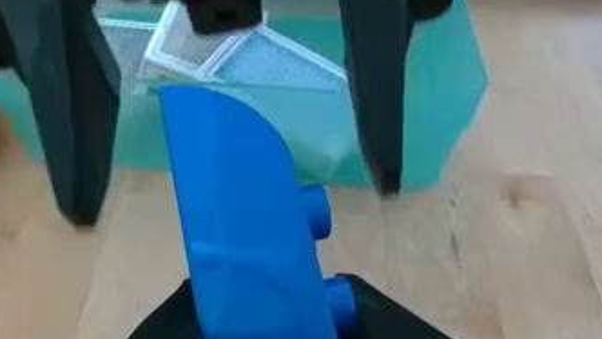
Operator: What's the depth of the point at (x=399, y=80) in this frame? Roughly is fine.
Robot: 4 in.
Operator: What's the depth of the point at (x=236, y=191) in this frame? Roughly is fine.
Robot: 3 in.
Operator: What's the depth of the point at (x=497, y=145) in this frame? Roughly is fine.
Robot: 14 in.
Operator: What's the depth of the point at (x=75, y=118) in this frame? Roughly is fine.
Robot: 4 in.
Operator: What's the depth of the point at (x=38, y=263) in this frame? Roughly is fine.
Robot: 11 in.
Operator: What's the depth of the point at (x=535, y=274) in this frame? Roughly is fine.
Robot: 11 in.
